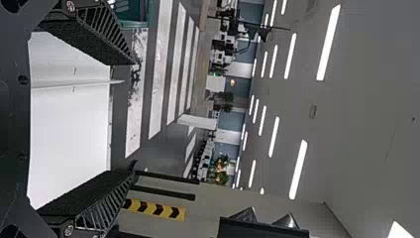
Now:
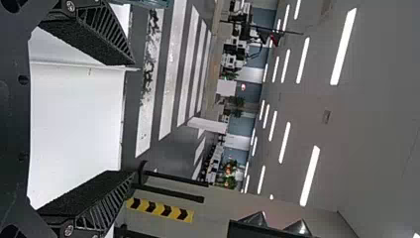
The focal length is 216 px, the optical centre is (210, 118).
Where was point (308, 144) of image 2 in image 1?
[296, 138]
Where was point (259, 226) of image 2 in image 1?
[249, 222]
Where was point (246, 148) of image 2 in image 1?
[236, 142]
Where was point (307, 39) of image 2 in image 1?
[294, 34]
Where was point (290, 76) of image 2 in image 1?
[278, 72]
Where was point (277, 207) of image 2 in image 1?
[267, 202]
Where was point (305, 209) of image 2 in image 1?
[294, 202]
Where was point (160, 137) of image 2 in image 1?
[150, 136]
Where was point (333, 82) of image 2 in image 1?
[319, 78]
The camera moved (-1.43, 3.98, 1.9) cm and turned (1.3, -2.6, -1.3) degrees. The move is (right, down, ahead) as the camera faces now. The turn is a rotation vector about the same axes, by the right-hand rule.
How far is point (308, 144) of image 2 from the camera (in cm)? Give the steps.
Match in image 1: (296, 138)
Lens distortion: small
Without the rotation = (296, 138) rotated by (-1.3, 2.6, 1.3) degrees = (307, 145)
Parallax in x = 307 - 308 = -1 px, too small to triangulate
Depth ~ 449.5 cm
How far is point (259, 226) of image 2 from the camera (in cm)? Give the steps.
Match in image 1: (249, 222)
Lens distortion: small
Without the rotation = (249, 222) rotated by (-1.3, 2.6, 1.3) degrees = (257, 230)
Parallax in y = 230 - 226 = 4 px, too small to triangulate
Depth ~ 164.2 cm
